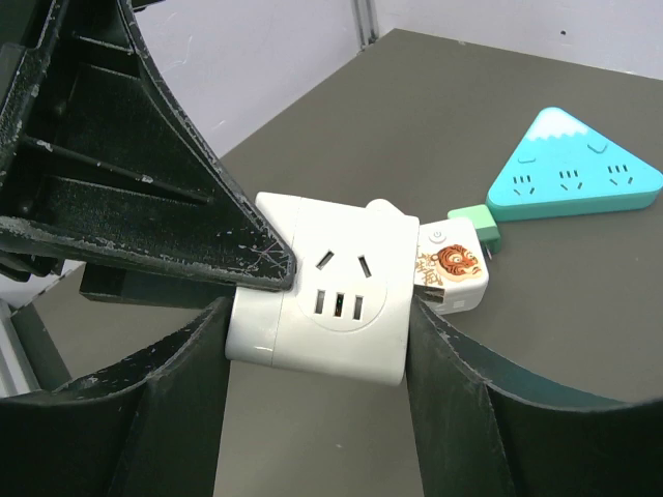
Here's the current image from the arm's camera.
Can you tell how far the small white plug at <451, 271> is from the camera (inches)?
11.4 in

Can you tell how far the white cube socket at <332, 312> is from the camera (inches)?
5.1 in

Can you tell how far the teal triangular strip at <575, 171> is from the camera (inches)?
15.4 in

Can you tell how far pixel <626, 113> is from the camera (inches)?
18.5 in

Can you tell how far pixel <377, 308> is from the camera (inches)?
5.2 in

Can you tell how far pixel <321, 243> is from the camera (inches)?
5.4 in

